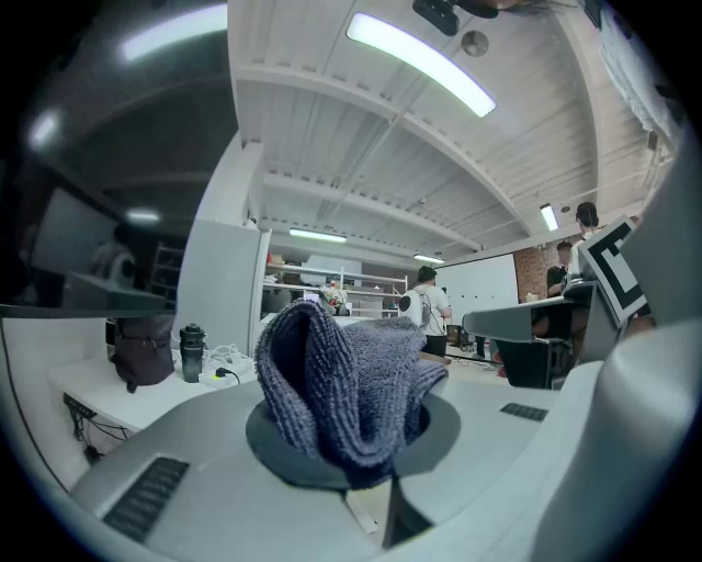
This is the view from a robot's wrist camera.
The spot at pixel column 236, row 321 lies at roughly 3ft from the camera.
The 3D distance between the spot at pixel column 273, row 262 and the spot at pixel column 236, row 321 comes to 9ft.
In this image, the depth of the spot at pixel column 294, row 156 is roughly 6ft.
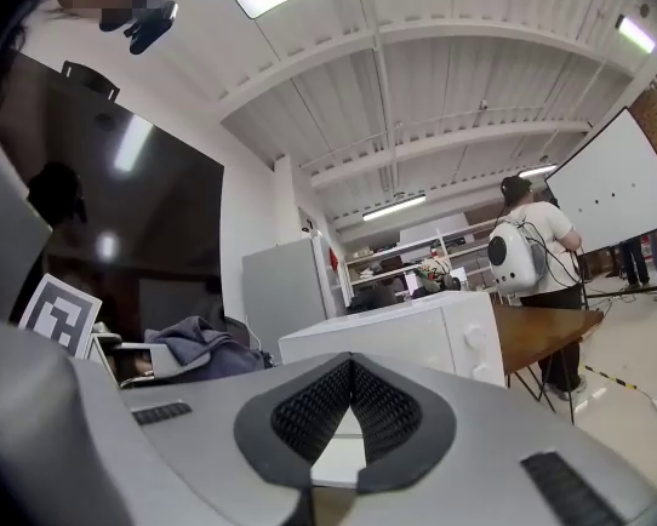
The microwave at column 399, row 339 lies at roughly 1ft from the camera.
The 3D distance between the microwave at column 399, row 339 and the cloth at column 206, row 347 comes to 1ft.
In this image, the depth of the spot at pixel column 201, row 188 is roughly 2ft.
